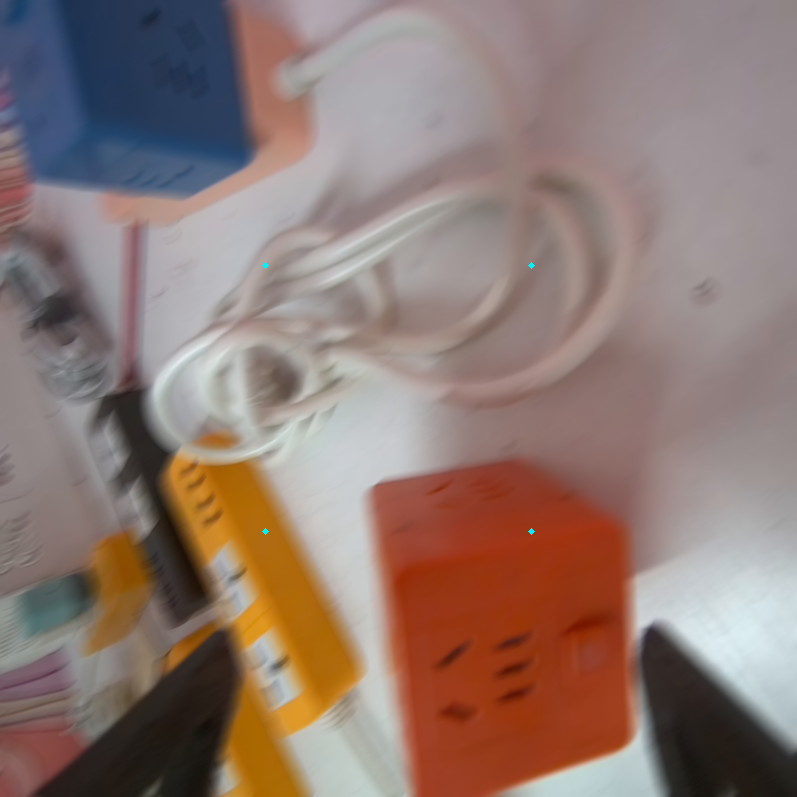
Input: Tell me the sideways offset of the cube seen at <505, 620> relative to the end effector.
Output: 1.4 centimeters right
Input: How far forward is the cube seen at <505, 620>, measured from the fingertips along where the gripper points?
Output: 0.8 centimeters
